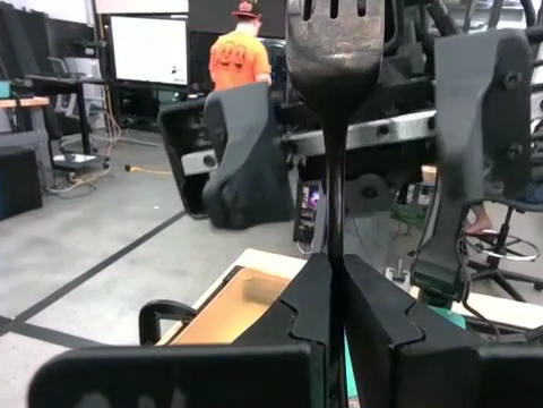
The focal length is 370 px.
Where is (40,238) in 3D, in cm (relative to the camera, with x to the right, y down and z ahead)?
(-160.3, 24.1, 267.6)

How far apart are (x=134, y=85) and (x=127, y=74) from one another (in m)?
0.186

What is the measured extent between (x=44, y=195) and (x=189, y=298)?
2.111m

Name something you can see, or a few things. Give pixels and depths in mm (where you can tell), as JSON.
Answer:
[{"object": "monitor", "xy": [146, 50], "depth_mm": 5194}, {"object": "orange shirt", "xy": [235, 56]}]

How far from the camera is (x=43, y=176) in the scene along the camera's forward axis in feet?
10.868

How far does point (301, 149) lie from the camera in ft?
0.533

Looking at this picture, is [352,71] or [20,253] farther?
[20,253]

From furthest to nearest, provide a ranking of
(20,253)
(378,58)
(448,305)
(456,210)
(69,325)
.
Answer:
(20,253)
(69,325)
(448,305)
(456,210)
(378,58)

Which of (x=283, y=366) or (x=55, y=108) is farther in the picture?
(x=55, y=108)

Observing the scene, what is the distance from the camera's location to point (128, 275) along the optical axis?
89.57 inches

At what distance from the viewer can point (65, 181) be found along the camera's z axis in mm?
3694

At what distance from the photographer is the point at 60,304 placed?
6.544 feet

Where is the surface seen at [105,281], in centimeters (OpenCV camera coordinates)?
(-96.0, 45.3, 221.3)

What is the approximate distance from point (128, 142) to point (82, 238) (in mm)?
3045

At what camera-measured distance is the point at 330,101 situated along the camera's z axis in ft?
0.333

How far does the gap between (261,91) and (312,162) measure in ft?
0.131

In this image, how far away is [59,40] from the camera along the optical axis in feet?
11.801

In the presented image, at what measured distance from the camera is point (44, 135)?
3.311 m
